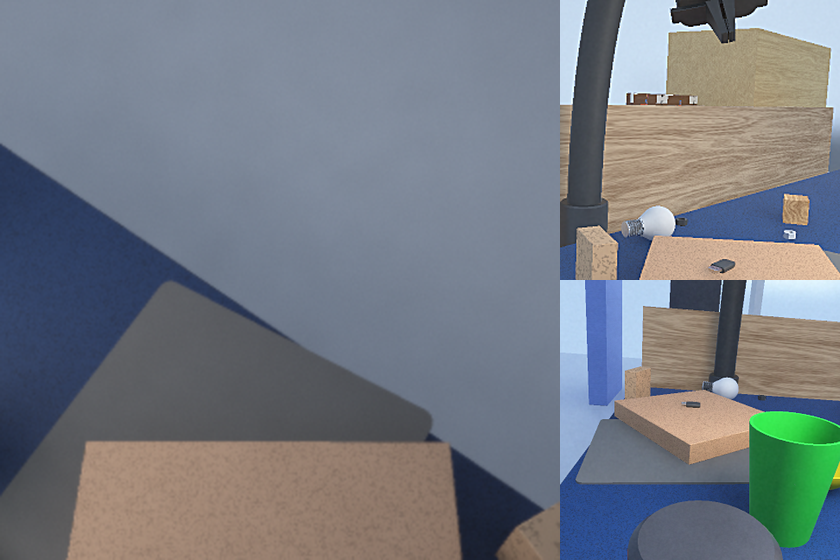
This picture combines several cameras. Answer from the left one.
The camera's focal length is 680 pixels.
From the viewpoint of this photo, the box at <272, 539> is 1.3 ft away.
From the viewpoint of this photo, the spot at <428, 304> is 3.9 ft away.
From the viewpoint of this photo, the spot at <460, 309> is 3.9 ft away.
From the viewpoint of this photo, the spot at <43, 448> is 1.6 ft away.
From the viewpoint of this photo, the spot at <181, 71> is 5.2 ft away.
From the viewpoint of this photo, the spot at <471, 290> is 3.9 ft away.
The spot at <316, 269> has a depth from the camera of 4.2 ft.
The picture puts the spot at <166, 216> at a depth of 4.5 ft.
